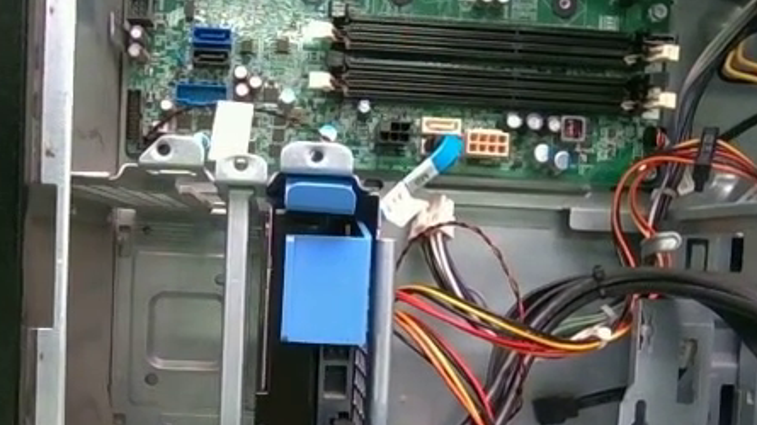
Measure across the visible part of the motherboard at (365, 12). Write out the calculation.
True size ≈ 24.1 cm
Edge pixels: (128, 1), (668, 28)
Size in the image = √((668 - 128)² + (28 - 1)²) = 541 px
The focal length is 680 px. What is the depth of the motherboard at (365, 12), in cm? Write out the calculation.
Distance = focal length × true size / size in the image = 680 × 24.1 / 541 = 30.3 cm
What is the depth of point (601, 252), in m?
0.32
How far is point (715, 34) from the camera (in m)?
0.31
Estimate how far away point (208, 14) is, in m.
0.29
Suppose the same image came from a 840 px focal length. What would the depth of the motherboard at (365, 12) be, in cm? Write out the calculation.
Distance = focal length × true size / size in the image = 840 × 24.1 / 541 = 37.4 cm
